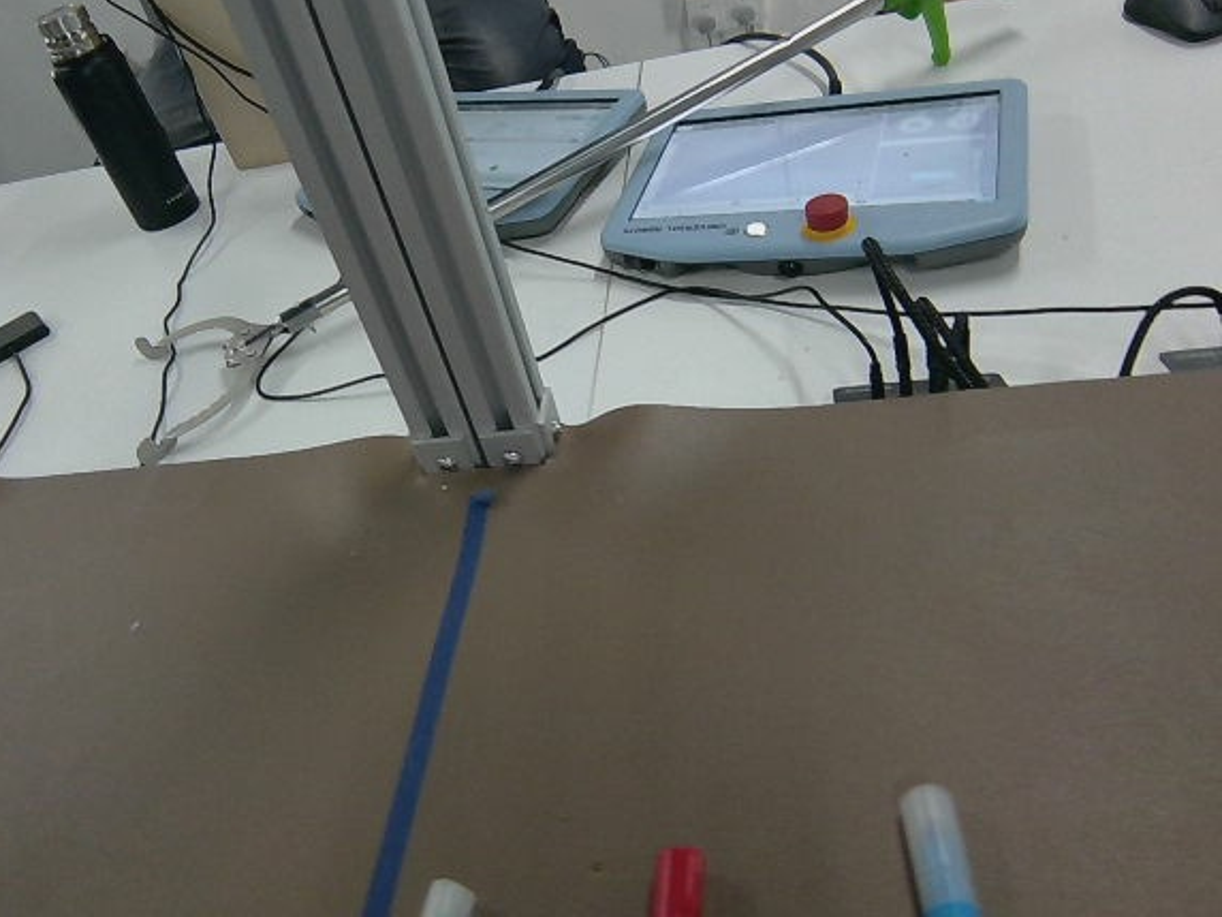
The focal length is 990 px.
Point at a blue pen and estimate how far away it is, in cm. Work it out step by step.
Pixel: (934, 841)
Edge pixels: (912, 859), (964, 847)
Span in pixels = √((964 - 912)² + (859 - 847)²) = 53 px
True span ≈ 1.5 cm
Depth = focal length · true span / span in pixels = 990 · 1.5 / 53 = 28.0 cm
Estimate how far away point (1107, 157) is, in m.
0.717
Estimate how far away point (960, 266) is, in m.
0.664
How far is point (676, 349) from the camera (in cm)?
67.7
